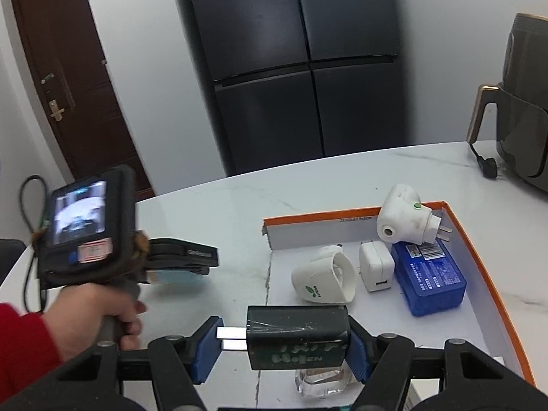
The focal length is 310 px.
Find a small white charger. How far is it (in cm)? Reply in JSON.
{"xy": [377, 271], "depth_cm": 30.2}
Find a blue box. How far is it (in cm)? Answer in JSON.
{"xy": [429, 281], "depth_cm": 27.8}
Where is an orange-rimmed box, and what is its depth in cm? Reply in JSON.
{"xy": [478, 267], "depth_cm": 26.6}
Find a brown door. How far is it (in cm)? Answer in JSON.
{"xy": [67, 89], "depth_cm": 169.4}
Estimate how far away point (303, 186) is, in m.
0.525
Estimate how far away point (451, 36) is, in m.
0.780
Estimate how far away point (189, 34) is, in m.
0.993
